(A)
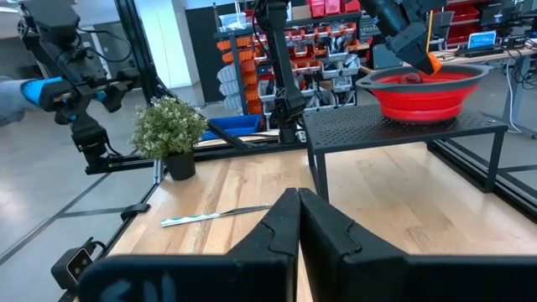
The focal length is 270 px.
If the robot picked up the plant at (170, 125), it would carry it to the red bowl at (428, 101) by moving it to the right in the frame.
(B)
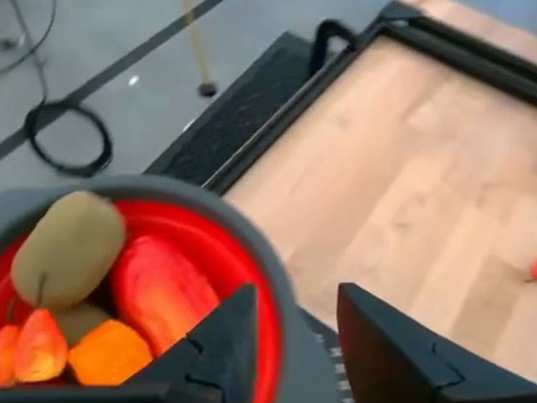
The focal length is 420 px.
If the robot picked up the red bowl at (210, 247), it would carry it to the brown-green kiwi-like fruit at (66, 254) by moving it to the left in the frame.
